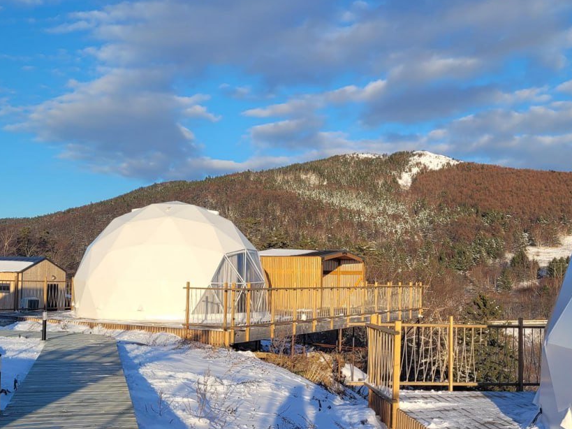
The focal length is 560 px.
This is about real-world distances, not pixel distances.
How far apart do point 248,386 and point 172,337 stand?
5.33 m

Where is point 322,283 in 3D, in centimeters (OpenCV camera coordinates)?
(184, 350, 2829)

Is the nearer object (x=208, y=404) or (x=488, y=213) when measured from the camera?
(x=208, y=404)

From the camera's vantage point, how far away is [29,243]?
159 feet

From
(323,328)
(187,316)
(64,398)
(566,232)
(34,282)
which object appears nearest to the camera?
(64,398)

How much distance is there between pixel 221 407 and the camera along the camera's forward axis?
831cm

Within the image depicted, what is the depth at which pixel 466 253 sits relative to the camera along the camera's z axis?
57.8 metres

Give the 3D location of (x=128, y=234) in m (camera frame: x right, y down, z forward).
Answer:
(-5.92, 0.77, 21.15)

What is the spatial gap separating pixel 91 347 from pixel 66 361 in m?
1.99

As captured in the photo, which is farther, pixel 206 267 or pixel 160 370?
pixel 206 267

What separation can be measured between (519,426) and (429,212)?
73.5 metres

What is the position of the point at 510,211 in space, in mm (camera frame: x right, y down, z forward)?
(30370, -351, 75990)

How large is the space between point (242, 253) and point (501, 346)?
35.8 ft

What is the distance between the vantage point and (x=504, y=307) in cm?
3997

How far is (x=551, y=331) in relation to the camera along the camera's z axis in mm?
7059

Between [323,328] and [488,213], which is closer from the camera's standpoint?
[323,328]

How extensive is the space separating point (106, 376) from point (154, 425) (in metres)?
2.61

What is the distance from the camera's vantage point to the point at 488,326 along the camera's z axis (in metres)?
10.1

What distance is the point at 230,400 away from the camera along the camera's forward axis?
894 cm

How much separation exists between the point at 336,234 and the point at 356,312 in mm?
43482

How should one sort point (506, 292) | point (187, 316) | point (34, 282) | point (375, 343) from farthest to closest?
point (506, 292) > point (34, 282) > point (187, 316) > point (375, 343)

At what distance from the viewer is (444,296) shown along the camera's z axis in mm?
35709

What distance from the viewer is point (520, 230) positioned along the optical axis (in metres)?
69.9
